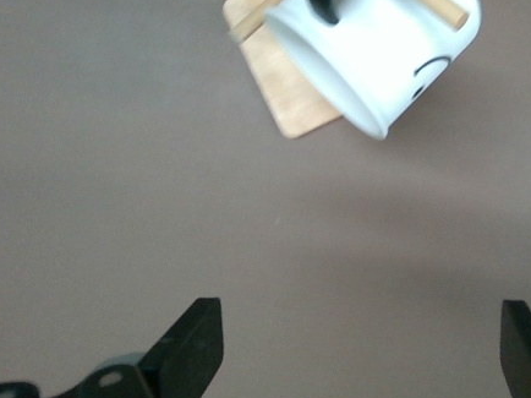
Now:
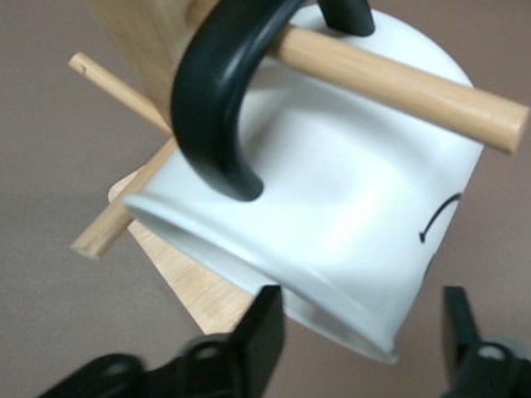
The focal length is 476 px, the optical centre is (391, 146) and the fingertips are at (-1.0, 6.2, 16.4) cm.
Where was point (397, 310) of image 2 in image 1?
[392, 110]
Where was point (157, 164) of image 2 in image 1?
out of view
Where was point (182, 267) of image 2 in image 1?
[271, 69]
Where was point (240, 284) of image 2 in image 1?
[313, 81]
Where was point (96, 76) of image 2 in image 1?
out of view
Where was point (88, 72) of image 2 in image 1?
out of view
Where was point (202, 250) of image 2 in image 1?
[300, 50]
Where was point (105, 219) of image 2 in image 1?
[249, 20]
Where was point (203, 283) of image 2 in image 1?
[282, 85]
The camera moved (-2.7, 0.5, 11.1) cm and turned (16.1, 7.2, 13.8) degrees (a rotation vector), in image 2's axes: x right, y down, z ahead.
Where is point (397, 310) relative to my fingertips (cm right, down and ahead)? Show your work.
Same point in image 1: (392, 110)
Lens distortion: small
With the camera's turn undone = (392, 110) rotated by (-16.1, -7.2, -13.8) degrees = (339, 253)
Shift in x = 339 − 397 = -58 px
Pixels from centre = 339 − 391 = -52 px
Depth = (focal length × move right − pixels from centre × move ahead) ÷ shift = (476 × (-2.7) − (-52) × 11.1) ÷ (-58) = (-1285.2 − (-577.2)) ÷ (-58) = -708 ÷ (-58) = 12.2 cm
Right of the camera = (x − centre x) × depth ÷ focal length = (397 − 391) × 12.2 ÷ 476 = 0.2 cm
Down from the camera = (y − centre y) × depth ÷ focal length = (310 − 146) × 12.2 ÷ 476 = 4.2 cm
Offset = (right, down, depth) − fingertips = (0.2, 4.2, 12.2) − (-1.0, 6.2, 16.4) = (1.2, -2.0, -4.2) cm
Is that point where the fingertips would close? no
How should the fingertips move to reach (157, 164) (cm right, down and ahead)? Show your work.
Same point in image 1: out of view, so can't triangulate
Estimated depth ≈ 18.1 cm
Right of the camera = (x − centre x) × depth ÷ focal length = (157 − 391) × 18.1 ÷ 476 = -8.9 cm
Down from the camera = (y − centre y) × depth ÷ focal length = (164 − 146) × 18.1 ÷ 476 = 0.7 cm
Offset = (right, down, depth) − fingertips = (-8.9, 0.7, 18.1) − (-1.0, 6.2, 16.4) = (-7.9, -5.5, 1.7) cm
Is that point where the fingertips would close? no
